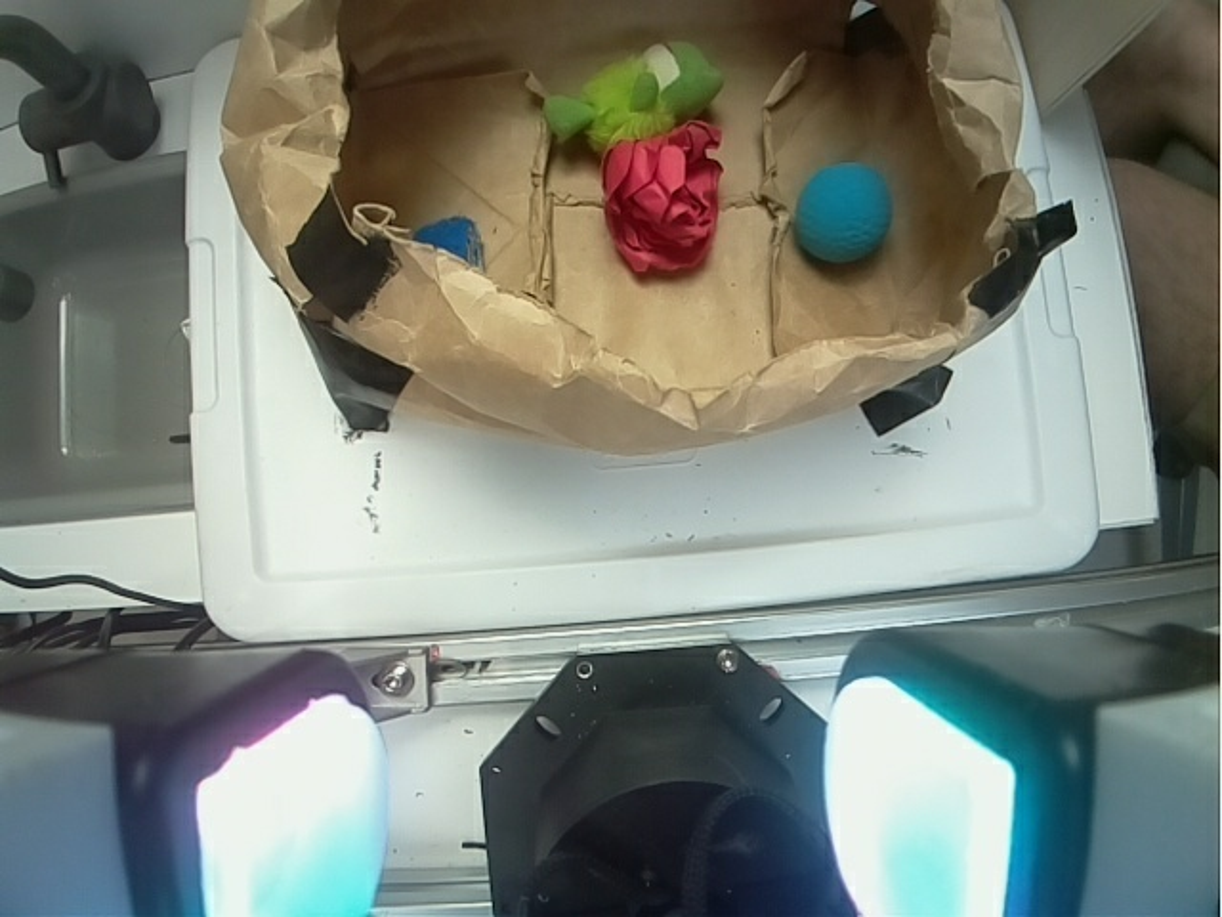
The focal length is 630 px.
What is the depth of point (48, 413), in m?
0.356
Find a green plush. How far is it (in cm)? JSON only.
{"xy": [638, 96], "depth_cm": 25.3}
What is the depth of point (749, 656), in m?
0.257
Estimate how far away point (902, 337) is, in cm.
16.0
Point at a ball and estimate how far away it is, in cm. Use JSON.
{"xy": [842, 220], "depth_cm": 25.7}
